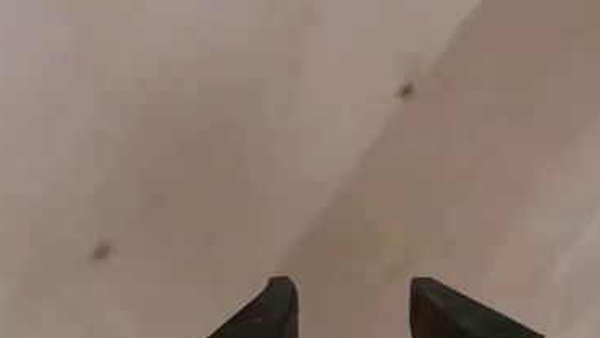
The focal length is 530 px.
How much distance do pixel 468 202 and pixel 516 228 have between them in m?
0.02

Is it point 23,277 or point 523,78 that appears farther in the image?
point 523,78

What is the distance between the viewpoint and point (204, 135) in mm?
125

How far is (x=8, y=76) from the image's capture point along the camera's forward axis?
0.12 m

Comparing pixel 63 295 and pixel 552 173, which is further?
pixel 552 173

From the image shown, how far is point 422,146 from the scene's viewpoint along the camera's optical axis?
137mm

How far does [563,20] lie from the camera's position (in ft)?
0.47

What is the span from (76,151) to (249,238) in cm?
4.4

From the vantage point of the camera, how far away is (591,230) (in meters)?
0.15

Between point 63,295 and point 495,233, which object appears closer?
point 63,295

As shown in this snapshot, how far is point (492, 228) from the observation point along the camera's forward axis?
0.14 m

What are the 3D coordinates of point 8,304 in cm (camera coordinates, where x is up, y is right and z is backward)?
(-3.1, -6.6, -11.7)

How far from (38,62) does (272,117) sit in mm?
53

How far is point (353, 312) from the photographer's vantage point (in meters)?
0.14

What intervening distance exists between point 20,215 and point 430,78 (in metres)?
0.10

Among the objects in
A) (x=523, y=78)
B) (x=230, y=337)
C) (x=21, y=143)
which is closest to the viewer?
(x=230, y=337)

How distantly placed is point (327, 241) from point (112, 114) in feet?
0.20

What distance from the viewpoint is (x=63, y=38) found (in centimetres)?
11.7

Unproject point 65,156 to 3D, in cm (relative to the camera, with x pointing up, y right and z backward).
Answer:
(0.3, -5.2, -11.8)

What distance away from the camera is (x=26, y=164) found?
0.12m

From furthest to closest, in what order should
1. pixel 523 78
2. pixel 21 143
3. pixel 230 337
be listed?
pixel 523 78, pixel 21 143, pixel 230 337

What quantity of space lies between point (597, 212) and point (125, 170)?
0.430ft

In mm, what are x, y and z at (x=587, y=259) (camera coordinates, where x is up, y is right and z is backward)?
(-27, 85, -151)
